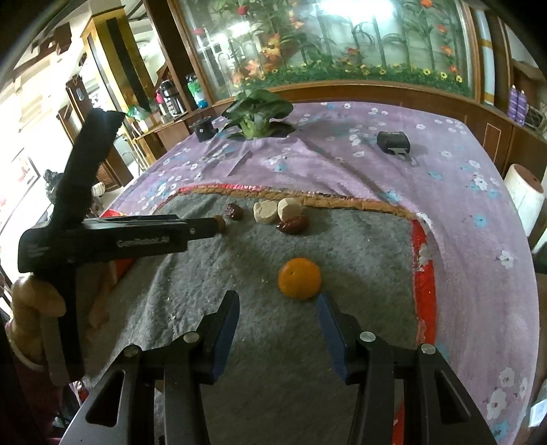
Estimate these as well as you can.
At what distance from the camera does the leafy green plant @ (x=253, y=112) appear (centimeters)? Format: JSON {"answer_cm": 36.4}
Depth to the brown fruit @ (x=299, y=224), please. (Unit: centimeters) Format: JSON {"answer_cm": 20.7}
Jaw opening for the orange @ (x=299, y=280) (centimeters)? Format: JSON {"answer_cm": 3.3}
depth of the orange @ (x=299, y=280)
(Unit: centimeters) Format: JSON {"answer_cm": 15.2}
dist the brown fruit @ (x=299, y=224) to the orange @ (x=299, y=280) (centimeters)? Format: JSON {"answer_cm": 7.1}
